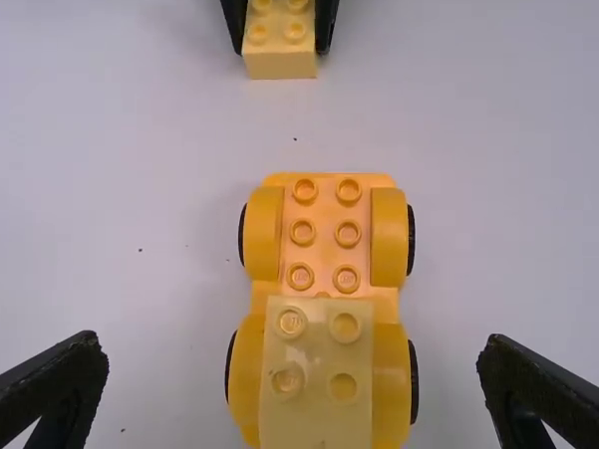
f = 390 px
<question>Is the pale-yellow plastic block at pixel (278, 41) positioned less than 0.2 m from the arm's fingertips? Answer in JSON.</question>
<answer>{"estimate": true}</answer>
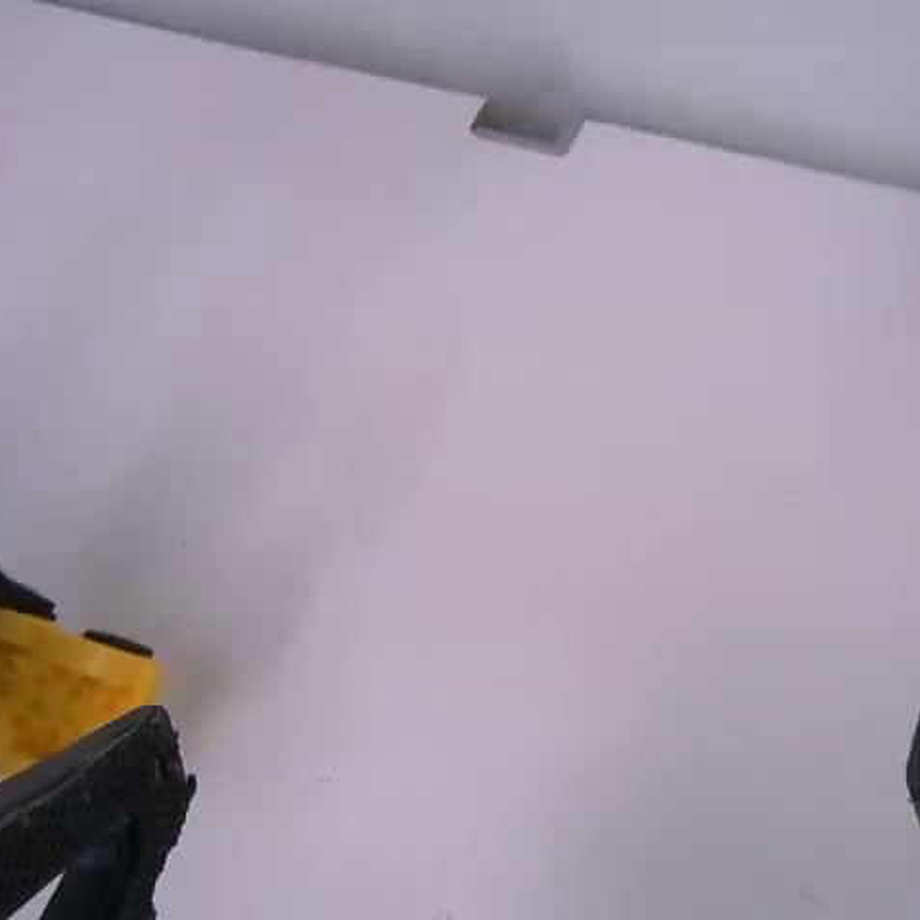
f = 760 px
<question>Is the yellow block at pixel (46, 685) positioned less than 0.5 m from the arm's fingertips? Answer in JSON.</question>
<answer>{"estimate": true}</answer>
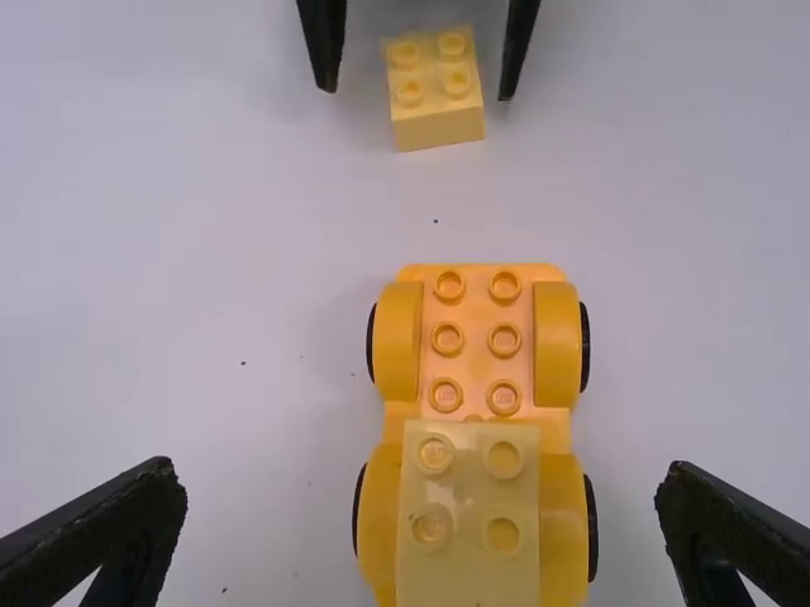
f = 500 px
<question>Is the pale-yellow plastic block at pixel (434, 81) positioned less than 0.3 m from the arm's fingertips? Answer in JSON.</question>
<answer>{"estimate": true}</answer>
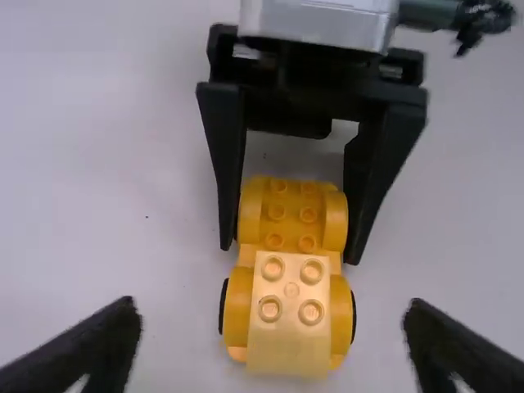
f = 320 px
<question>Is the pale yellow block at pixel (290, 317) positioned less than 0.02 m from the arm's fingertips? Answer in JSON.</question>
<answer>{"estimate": false}</answer>
